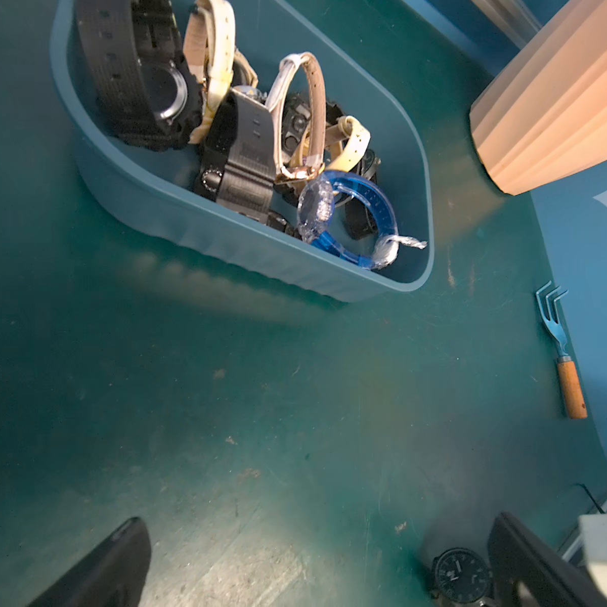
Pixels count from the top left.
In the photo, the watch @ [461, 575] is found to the right of the gripper.
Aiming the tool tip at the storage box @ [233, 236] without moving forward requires 5cm left and 4cm up.
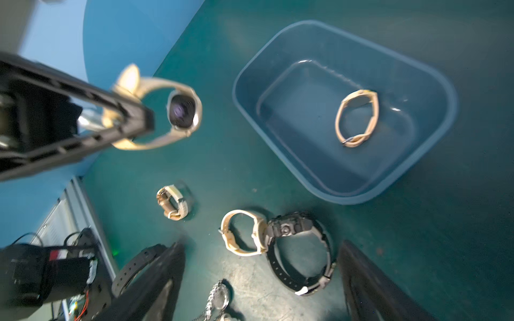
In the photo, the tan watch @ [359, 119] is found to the right of the gripper.
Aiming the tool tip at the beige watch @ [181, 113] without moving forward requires 6cm left and 5cm up.
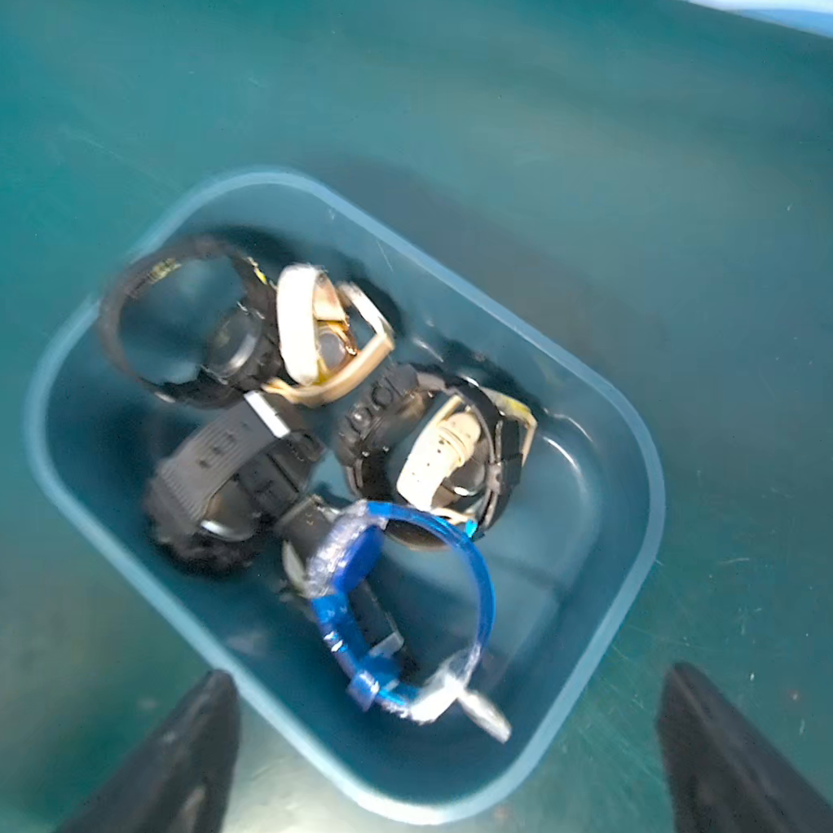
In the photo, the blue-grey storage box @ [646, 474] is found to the right of the gripper.
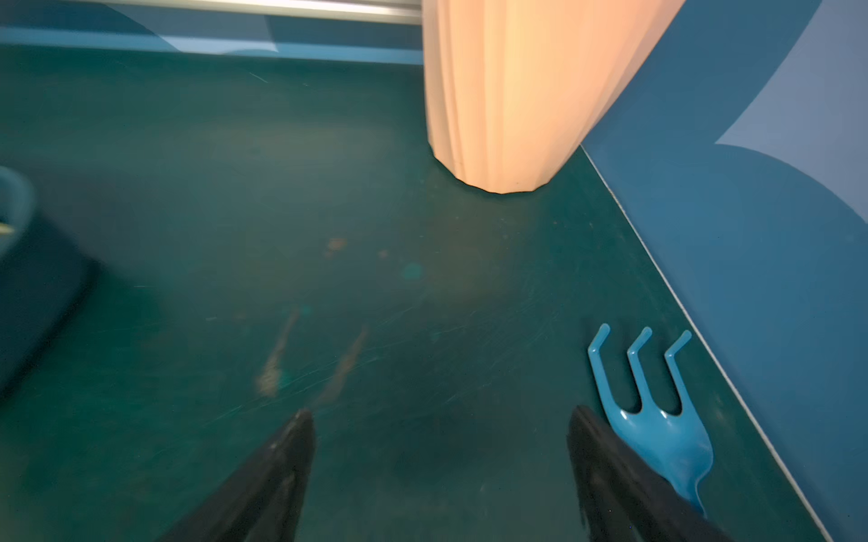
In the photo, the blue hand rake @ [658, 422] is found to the right of the gripper.
